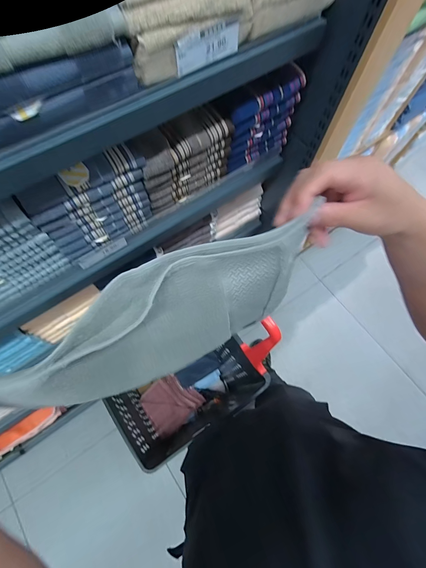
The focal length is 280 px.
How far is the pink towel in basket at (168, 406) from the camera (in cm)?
121.8
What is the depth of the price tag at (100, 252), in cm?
56.9
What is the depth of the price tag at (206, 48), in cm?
36.8
